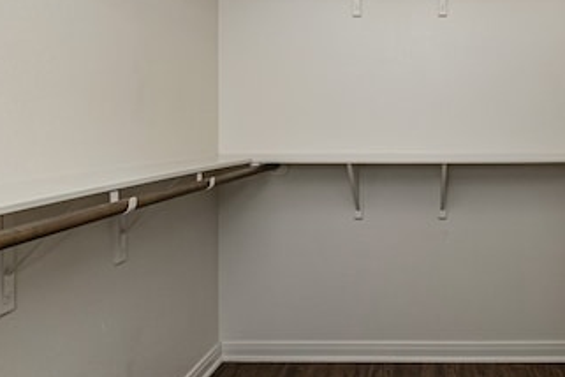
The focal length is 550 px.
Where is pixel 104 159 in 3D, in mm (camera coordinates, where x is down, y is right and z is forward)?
(-90, -515, 1687)

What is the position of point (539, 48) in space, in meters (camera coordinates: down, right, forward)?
(-0.63, 1.16, 2.35)

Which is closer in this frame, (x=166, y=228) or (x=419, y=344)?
(x=166, y=228)

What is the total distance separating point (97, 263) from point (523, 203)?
5.92 ft

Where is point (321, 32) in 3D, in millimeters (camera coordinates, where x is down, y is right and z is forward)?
(-725, 185, 2511)

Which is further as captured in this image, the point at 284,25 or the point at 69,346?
the point at 284,25

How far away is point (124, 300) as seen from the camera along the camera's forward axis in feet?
6.16

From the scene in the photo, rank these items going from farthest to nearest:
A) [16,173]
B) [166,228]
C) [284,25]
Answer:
[284,25] > [166,228] > [16,173]

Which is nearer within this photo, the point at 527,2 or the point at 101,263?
the point at 101,263

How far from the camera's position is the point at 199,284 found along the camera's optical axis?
97.8 inches

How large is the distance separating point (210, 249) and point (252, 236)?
206 millimetres

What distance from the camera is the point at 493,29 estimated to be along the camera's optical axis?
2372 mm

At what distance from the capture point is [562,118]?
2.37 metres

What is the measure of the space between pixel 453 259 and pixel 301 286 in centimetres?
72

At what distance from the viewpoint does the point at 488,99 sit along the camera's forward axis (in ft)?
7.91

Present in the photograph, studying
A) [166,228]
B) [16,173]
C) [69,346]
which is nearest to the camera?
[16,173]

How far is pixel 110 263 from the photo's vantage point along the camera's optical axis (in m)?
1.79

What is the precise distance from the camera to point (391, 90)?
2479 millimetres

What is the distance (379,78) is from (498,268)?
1.04 m

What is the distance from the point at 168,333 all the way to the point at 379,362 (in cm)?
100

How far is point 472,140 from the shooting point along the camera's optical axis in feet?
8.00

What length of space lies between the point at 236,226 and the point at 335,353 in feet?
2.48

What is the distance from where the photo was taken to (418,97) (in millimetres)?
2462
